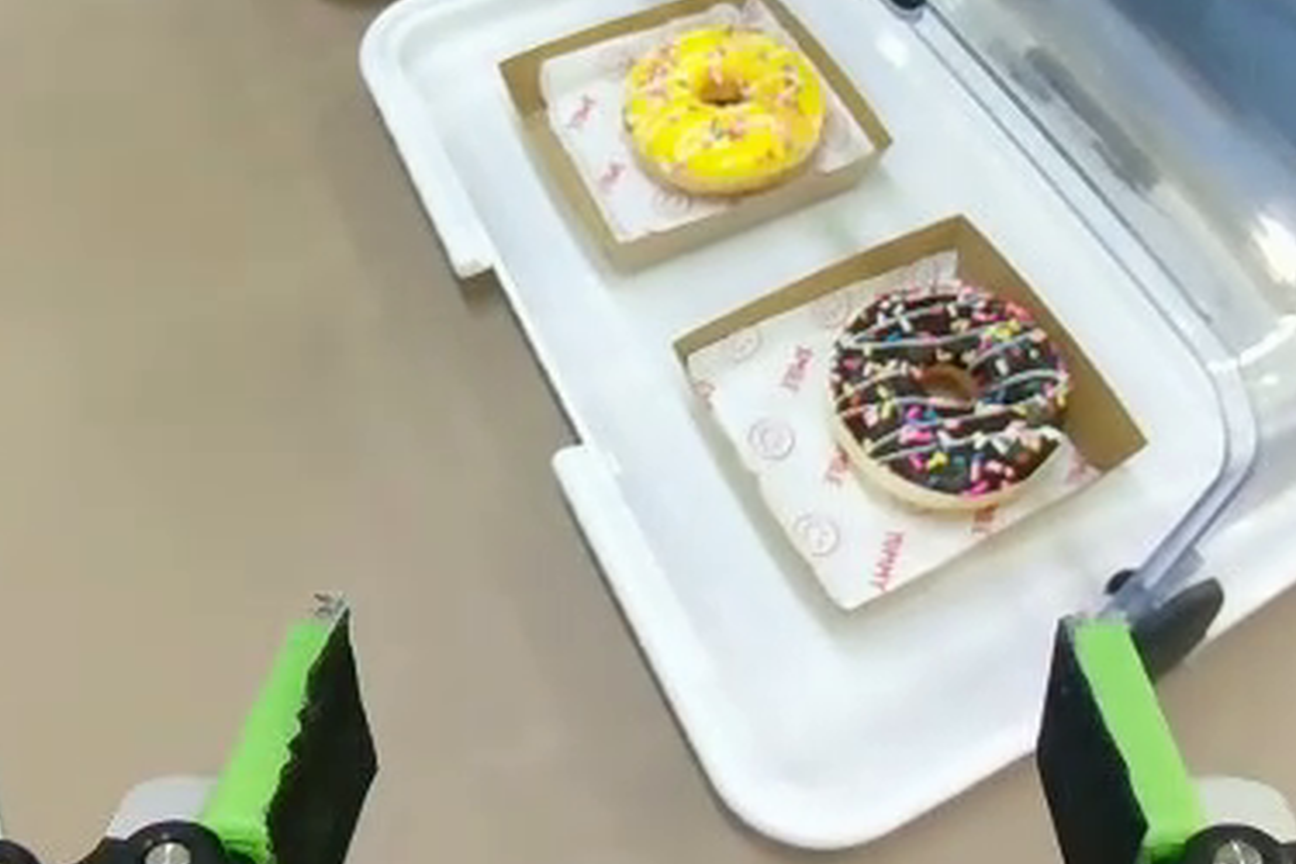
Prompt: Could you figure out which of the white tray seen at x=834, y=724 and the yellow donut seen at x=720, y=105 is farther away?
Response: The yellow donut

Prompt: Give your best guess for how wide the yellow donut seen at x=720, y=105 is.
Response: 8.8 centimeters

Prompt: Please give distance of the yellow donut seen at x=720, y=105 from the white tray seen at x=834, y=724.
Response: 28.1 centimeters

